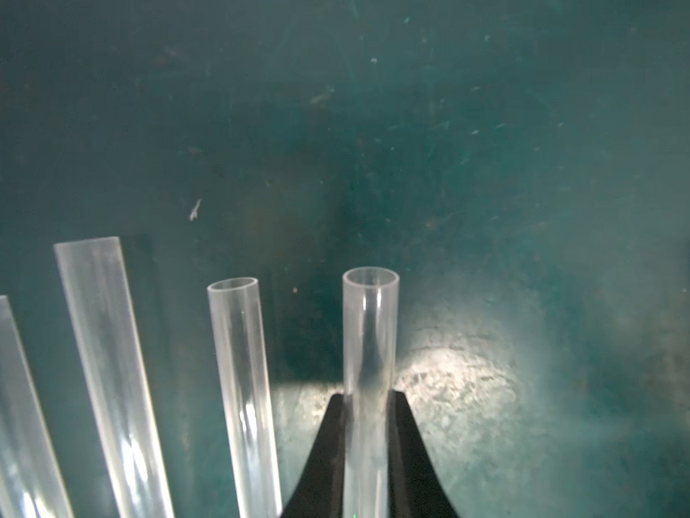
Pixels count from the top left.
[request] Which one is more in the foreground, the surface at 107,411 or the surface at 662,85? Answer in a sentence.
[reply] In this photo, of the surface at 107,411 and the surface at 662,85, the one closer to the camera is the surface at 662,85.
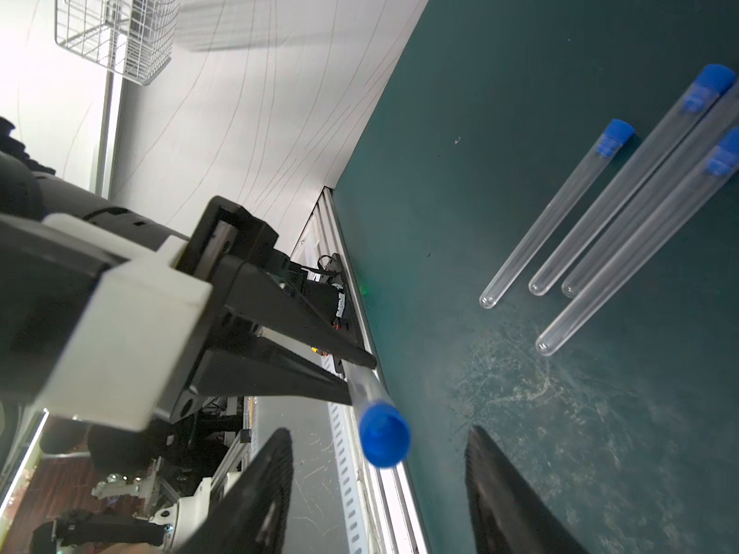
[request] Which one is more in the foreground, the surface at 232,271 or the surface at 557,422? Answer in a sentence.
[reply] In this photo, of the surface at 232,271 and the surface at 557,422, the one closer to the camera is the surface at 232,271.
